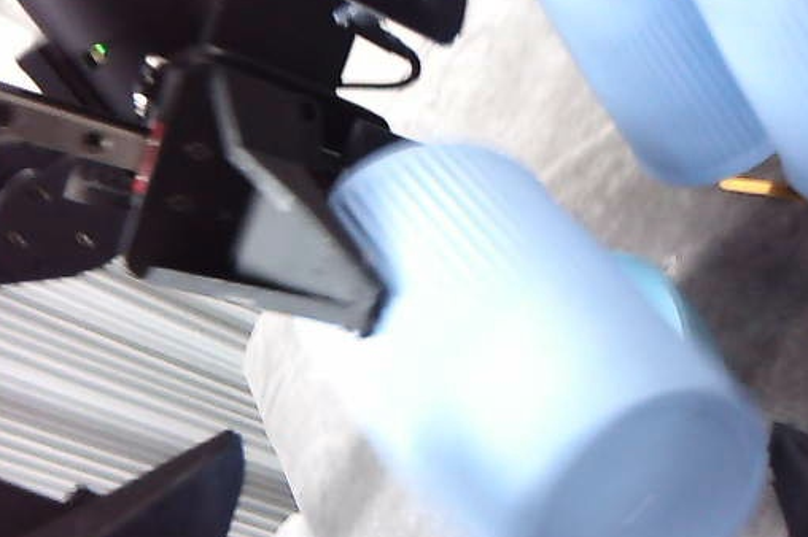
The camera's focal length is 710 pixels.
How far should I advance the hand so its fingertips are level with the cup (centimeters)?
About 2 cm, forward only.
